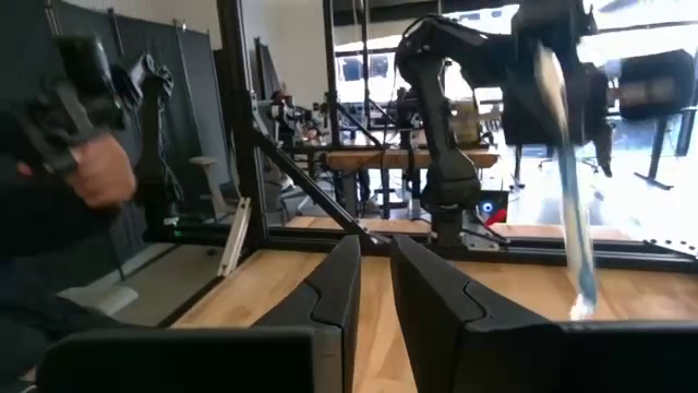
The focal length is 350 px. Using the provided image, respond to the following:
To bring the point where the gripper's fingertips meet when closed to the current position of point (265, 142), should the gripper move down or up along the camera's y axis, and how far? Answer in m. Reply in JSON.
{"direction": "up", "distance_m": 0.108}

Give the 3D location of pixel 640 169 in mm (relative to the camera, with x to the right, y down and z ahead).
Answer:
(2981, -232, 3565)

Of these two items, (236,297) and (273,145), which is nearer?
(236,297)

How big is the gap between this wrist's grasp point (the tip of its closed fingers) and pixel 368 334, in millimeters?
358

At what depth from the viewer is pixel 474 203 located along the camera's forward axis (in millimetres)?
591

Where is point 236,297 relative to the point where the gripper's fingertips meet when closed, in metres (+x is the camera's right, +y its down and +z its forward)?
(-0.177, 0.138, 0.422)

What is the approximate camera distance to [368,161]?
164.6cm

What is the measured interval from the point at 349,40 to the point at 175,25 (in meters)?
1.536

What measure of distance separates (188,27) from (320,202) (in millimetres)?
3266

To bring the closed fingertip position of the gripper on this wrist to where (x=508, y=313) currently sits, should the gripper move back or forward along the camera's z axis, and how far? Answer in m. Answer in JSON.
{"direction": "back", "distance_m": 0.048}

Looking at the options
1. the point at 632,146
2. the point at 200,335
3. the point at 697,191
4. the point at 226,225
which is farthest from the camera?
the point at 632,146

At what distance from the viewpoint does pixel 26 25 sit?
73.50 inches

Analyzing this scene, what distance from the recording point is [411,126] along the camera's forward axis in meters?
1.666

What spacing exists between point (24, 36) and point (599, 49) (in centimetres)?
255.3

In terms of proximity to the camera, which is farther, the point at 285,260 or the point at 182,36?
the point at 182,36

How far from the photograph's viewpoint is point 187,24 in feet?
10.417

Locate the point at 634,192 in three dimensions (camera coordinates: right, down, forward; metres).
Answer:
(2.493, 0.000, 3.050)

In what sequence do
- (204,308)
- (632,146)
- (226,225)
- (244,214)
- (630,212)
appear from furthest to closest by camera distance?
(632,146)
(630,212)
(226,225)
(244,214)
(204,308)

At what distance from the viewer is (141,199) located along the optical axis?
73.9 centimetres

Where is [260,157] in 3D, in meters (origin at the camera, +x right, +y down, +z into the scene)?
(-0.159, -0.064, 0.652)

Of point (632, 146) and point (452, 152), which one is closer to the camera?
point (452, 152)

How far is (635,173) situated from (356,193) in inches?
130.60

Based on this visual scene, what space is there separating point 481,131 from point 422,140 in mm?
261

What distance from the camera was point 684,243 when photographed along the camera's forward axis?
553 mm

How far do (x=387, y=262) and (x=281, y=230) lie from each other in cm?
23.7

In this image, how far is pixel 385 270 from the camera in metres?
0.582

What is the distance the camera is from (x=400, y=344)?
1.352ft
